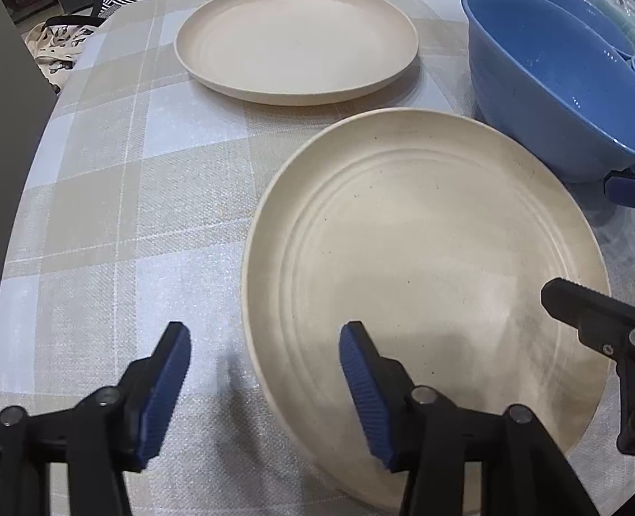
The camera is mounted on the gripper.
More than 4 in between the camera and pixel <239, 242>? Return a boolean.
True

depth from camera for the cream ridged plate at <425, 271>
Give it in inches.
It's roughly 6.7 in from the lens.

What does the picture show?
Black gripper jaws with blue pads are over a table with a checked cloth, two cream plates and a blue bowl.

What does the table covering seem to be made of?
It seems to be made of woven fabric.

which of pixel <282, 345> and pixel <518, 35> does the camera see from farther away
Pixel <518, 35> is farther.

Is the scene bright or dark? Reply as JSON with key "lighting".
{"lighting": "bright"}

